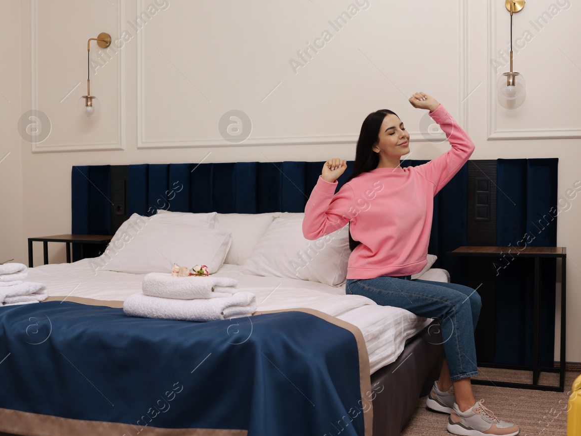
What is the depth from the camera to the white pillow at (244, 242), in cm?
319.1
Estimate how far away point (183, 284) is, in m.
1.733
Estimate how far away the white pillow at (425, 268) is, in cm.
291.0
